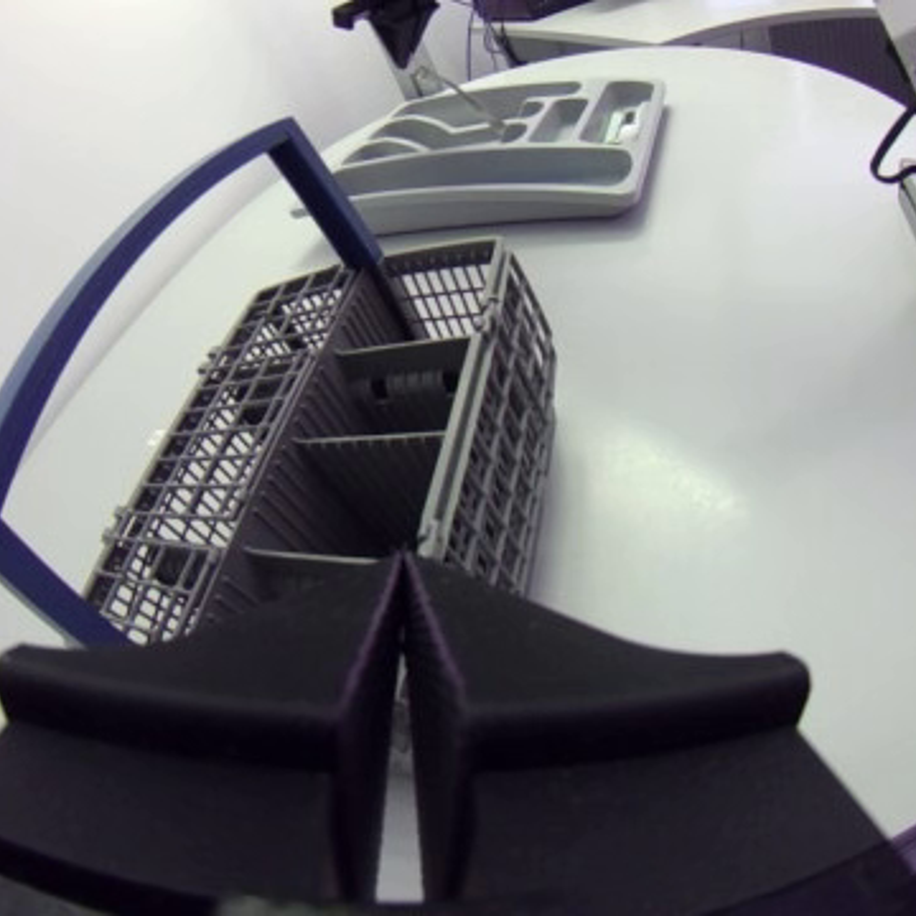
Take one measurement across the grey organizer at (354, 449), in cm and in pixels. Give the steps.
True size ≈ 17.7 cm
Opposite edges: (151, 463), (552, 408)
Size in pixels = sqrt((552 - 151)^2 + (463 - 408)^2) = 405 px
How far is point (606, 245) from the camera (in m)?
0.415
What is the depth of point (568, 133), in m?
0.546
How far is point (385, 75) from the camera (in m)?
1.198
